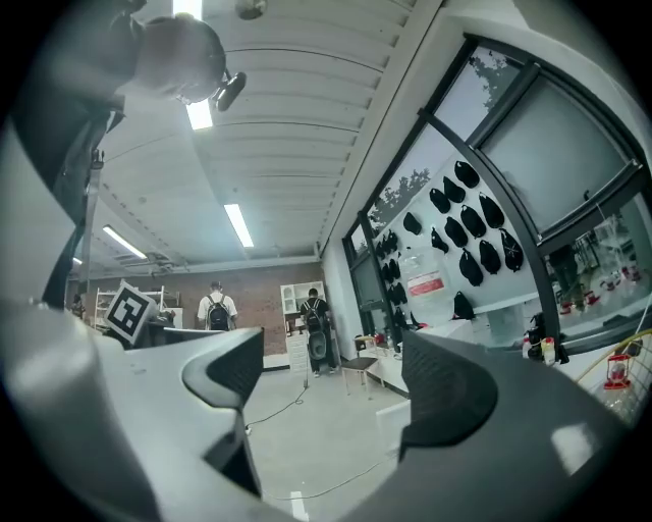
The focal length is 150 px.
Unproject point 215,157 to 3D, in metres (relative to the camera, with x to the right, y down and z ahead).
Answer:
(-1.341, -1.216, 1.391)

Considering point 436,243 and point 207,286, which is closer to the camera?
point 436,243

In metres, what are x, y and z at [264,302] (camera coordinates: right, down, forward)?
(-1.599, 1.032, 3.603)

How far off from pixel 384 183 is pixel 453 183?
1.016 meters

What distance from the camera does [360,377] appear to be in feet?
6.717

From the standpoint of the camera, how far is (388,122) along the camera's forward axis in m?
1.189

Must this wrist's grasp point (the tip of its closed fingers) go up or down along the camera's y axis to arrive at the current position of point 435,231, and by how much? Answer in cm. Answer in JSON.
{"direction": "up", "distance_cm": 32.0}

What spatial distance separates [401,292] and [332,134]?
2.055 meters

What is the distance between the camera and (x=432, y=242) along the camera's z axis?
1.282 meters

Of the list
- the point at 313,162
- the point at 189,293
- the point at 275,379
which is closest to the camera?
the point at 313,162

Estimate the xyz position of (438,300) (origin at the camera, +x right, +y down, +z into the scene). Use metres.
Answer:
(0.592, 0.215, 0.727)

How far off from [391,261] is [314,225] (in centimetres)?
187.2

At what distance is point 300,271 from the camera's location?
404.1cm

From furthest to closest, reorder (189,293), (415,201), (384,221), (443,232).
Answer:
(189,293), (384,221), (415,201), (443,232)

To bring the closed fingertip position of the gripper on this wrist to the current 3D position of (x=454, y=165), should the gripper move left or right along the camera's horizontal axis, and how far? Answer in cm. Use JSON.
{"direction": "right", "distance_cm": 104.1}

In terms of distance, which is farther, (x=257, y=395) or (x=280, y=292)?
(x=280, y=292)

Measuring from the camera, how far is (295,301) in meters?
3.493

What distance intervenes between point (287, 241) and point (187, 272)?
2980 millimetres

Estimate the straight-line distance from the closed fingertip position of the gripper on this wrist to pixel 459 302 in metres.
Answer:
1.474

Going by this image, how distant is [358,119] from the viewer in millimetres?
1383

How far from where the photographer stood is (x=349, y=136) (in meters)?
1.566

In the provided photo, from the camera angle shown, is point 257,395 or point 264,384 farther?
point 264,384

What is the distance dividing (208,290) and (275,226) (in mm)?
2544

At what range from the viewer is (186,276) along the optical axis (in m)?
3.343

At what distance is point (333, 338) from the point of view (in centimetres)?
316.5

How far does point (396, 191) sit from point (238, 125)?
1.933 meters

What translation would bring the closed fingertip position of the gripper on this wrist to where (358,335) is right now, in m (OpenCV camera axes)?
(0.521, 1.290, 2.476)
